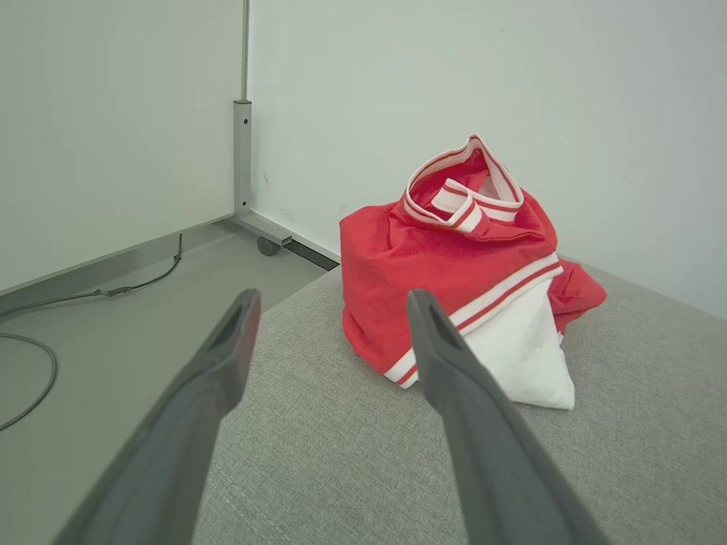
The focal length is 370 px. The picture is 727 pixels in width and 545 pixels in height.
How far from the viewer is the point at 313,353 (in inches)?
10.16

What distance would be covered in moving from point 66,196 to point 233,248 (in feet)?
1.562

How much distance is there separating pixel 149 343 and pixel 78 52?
501mm

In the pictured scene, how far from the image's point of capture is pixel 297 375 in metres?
0.243

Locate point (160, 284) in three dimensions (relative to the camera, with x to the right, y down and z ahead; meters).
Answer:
(-0.486, 0.031, 0.841)

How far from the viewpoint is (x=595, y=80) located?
0.539m

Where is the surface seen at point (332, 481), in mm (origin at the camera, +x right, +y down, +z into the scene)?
(-16, 109, 194)

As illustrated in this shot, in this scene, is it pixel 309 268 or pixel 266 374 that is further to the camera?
pixel 309 268

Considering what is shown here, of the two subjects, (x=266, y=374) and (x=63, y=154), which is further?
(x=63, y=154)

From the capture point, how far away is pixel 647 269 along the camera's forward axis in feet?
2.003

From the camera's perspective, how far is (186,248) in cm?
99.5

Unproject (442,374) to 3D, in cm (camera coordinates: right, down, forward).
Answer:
(1.6, 2.1, 7.8)

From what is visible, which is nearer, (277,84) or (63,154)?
(63,154)

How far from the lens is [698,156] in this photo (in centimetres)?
52.2

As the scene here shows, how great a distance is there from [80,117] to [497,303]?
680 mm

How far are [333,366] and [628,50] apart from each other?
1.911 ft

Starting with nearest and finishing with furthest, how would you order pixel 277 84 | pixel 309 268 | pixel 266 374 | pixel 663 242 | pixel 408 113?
pixel 266 374 → pixel 663 242 → pixel 408 113 → pixel 277 84 → pixel 309 268

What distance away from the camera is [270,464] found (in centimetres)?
19.8

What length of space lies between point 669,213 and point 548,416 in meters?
0.500

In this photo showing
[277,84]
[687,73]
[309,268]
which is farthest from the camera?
[309,268]

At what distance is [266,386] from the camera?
0.236 m

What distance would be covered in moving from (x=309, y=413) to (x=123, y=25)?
2.246 feet

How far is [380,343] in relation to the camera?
24.0 centimetres
